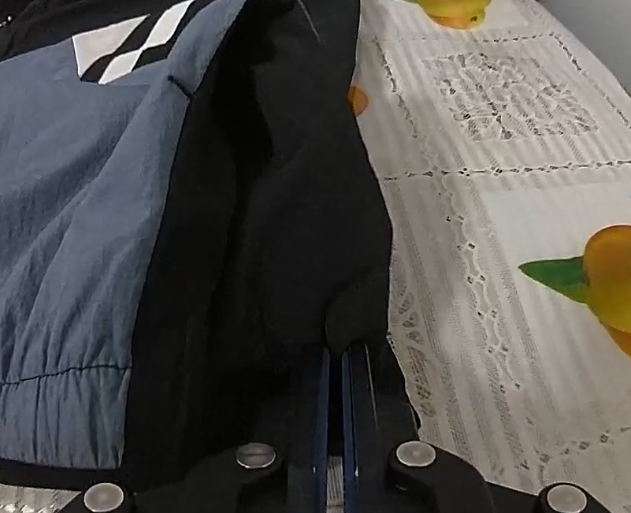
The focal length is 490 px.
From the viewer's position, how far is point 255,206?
0.139m

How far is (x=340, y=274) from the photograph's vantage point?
13.1 cm

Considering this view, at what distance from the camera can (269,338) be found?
0.125 m

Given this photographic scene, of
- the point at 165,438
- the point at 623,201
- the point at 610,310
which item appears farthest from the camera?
the point at 623,201

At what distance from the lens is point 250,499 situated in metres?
0.072

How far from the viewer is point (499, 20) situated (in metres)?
0.302

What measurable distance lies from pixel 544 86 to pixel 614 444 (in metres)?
0.205

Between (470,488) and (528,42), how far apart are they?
0.303 m

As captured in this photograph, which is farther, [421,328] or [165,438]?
[421,328]

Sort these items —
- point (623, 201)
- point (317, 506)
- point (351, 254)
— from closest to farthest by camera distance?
point (317, 506)
point (351, 254)
point (623, 201)

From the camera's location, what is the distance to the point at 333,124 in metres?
0.155

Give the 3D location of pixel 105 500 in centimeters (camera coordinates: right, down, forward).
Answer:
(-3.3, 3.9, 6.6)

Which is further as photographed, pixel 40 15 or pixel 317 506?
pixel 40 15

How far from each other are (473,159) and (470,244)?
0.168 ft

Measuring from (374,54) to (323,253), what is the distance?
191mm

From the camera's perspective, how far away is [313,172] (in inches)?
5.68

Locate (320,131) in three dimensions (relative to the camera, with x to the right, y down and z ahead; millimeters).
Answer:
(1, -39, 152)

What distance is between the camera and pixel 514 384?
6.18 inches

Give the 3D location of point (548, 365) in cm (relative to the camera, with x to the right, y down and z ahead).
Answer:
(8.3, 4.0, 15.9)

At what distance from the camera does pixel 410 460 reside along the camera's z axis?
0.077 m

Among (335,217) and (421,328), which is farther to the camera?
(421,328)

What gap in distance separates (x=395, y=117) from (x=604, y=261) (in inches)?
4.91

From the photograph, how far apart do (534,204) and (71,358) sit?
0.627 feet
